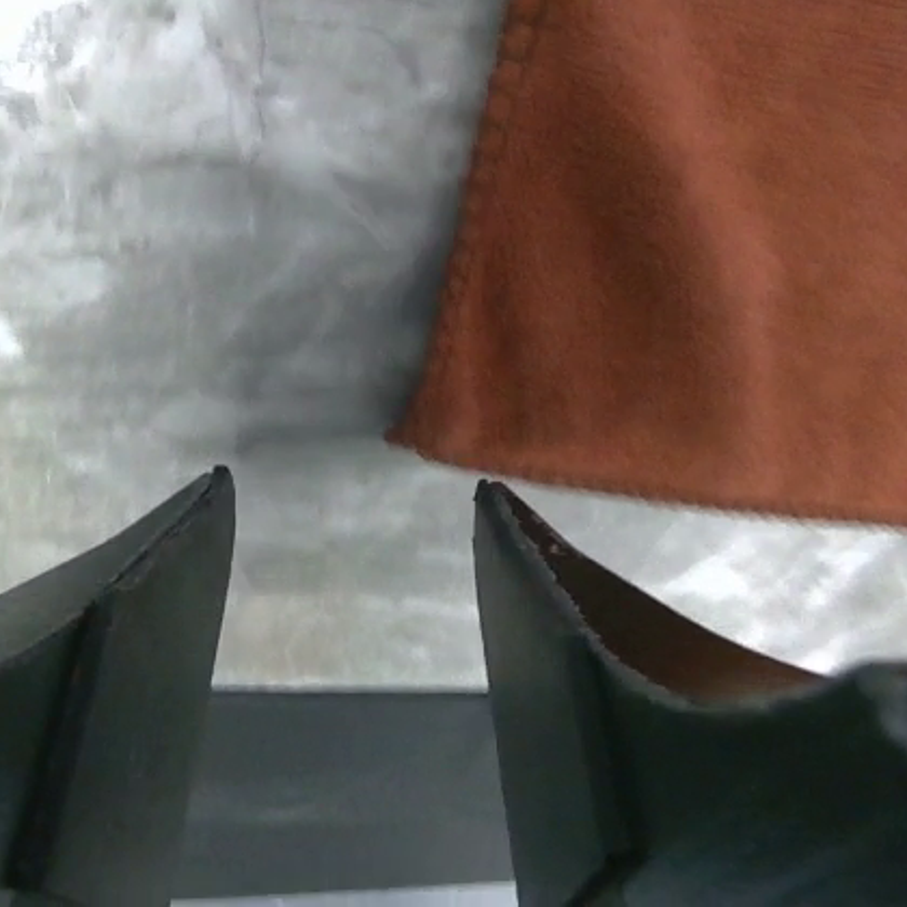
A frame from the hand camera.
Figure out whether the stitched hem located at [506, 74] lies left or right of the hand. right
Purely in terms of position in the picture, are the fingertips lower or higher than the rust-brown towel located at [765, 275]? lower
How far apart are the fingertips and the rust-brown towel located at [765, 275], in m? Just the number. 0.08
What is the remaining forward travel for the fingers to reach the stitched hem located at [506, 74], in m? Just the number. 0.03
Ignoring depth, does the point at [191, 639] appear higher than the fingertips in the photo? no
